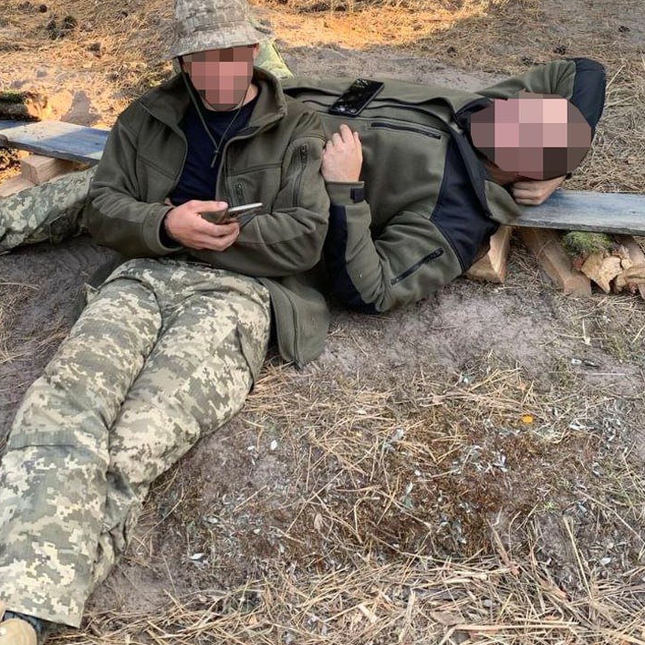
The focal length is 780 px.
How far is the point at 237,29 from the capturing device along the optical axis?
103 inches

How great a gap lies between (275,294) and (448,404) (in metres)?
0.74

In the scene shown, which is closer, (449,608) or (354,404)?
(449,608)

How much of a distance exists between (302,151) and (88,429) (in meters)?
1.26

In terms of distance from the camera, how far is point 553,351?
9.90ft

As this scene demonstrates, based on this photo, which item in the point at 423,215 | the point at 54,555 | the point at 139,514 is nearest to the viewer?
the point at 54,555

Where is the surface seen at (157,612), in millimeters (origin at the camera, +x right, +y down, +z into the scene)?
(-487, 857, 2229)

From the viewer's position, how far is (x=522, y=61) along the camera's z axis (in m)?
5.49

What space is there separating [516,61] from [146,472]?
4.31m

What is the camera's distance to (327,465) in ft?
8.37

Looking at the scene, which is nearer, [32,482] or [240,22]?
[32,482]

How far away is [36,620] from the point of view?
6.39 ft

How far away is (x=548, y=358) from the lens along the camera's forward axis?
9.81 ft

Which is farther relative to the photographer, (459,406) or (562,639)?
(459,406)

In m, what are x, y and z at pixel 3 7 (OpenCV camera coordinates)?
(-2.65, -2.61, 6.46)

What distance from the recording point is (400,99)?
325 centimetres

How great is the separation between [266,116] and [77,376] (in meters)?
1.12

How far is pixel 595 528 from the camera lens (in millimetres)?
2446

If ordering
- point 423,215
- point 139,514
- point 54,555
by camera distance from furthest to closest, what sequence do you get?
point 423,215 > point 139,514 > point 54,555

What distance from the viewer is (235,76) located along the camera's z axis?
2641 mm

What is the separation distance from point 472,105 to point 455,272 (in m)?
0.74

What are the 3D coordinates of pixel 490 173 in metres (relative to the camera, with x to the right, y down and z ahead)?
(0.67, -0.60, 3.21)

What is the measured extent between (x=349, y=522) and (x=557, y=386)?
966mm
